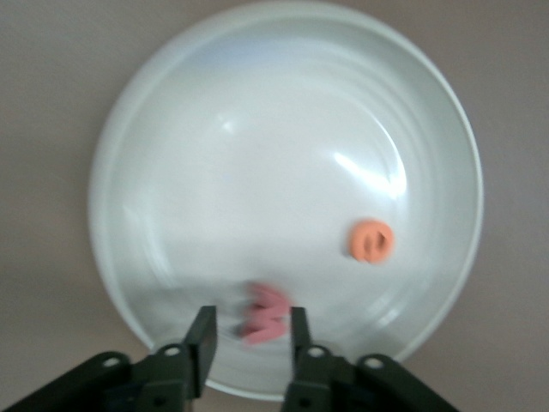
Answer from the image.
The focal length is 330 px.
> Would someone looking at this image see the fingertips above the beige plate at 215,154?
no
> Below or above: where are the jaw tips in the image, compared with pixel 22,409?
above
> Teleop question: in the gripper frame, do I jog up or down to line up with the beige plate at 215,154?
up
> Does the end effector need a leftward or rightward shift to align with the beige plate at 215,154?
left
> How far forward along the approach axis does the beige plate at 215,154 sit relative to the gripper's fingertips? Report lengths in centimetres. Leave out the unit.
1.8
